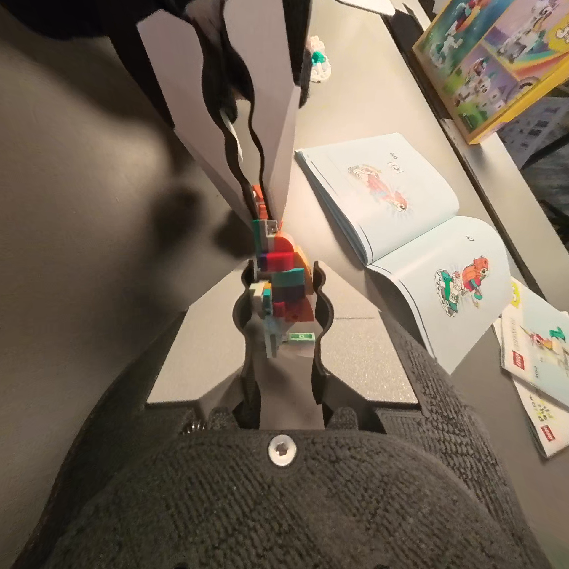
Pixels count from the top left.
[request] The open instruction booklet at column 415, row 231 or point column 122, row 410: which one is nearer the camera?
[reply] point column 122, row 410
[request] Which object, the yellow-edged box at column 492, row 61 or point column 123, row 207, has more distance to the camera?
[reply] the yellow-edged box at column 492, row 61
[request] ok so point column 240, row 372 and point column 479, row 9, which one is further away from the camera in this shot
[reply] point column 479, row 9
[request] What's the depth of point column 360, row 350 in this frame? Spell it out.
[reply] seventy-eight millimetres
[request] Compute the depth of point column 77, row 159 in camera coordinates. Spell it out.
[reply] one hundred forty-nine millimetres
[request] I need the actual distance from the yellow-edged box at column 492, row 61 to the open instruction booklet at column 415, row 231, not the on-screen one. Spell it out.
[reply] three hundred two millimetres
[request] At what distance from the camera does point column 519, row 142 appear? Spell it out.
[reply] one thousand six hundred sixty-three millimetres
